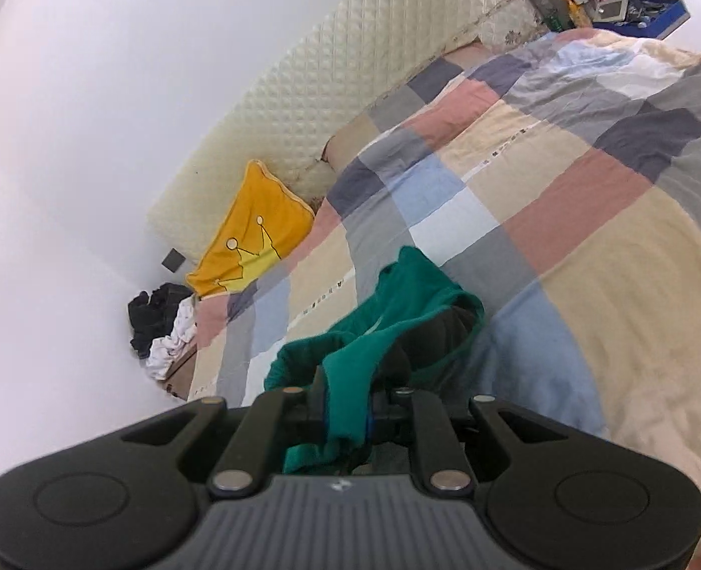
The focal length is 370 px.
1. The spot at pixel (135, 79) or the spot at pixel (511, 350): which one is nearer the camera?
the spot at pixel (511, 350)
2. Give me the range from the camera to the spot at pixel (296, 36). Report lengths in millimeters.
1115 mm
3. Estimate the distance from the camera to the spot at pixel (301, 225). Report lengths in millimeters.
1266 mm
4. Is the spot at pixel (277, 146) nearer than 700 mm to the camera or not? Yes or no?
no
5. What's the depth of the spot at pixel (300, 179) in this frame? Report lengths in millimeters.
1353 mm
